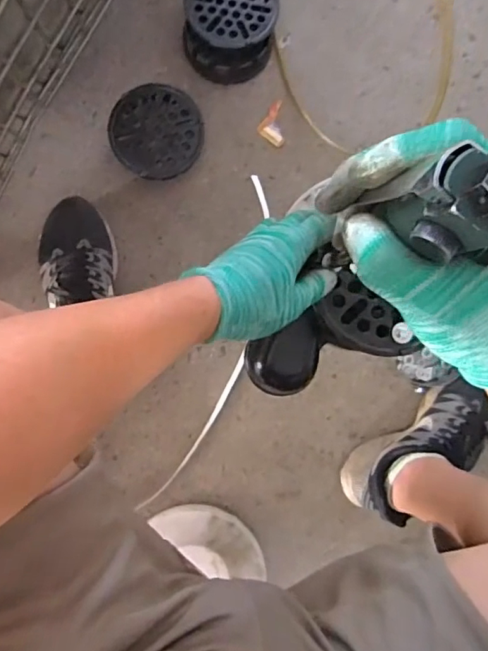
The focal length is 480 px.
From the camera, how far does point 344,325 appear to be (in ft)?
1.44

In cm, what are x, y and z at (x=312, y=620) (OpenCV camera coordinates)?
(5.6, 24.0, 41.9)

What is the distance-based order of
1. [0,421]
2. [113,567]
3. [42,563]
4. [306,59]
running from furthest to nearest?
[306,59] → [113,567] → [42,563] → [0,421]

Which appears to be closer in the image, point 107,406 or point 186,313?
point 107,406

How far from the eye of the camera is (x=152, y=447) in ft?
2.42

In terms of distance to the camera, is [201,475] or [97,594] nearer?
[97,594]

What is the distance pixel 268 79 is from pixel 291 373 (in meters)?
0.49

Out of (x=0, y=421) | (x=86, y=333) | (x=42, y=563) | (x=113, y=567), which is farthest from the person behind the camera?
(x=113, y=567)

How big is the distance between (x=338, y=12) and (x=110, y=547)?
2.555 ft

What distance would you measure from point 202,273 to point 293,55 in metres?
0.52

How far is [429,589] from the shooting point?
1.320ft

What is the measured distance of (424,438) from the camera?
2.234ft

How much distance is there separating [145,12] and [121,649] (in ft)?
2.59

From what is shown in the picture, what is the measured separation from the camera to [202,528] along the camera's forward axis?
72.7cm

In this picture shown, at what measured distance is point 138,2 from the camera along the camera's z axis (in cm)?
70.0

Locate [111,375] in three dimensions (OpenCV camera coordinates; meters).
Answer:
(-0.070, 0.026, 0.257)

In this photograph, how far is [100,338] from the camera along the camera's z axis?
0.835 feet

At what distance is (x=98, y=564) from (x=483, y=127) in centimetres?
77.9

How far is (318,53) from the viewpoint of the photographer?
28.37 inches

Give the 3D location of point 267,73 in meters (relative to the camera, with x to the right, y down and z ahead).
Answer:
(0.036, -0.390, 0.725)

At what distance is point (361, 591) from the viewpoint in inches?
17.12

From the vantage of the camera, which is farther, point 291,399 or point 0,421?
point 291,399

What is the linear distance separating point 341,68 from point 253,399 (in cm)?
52.3
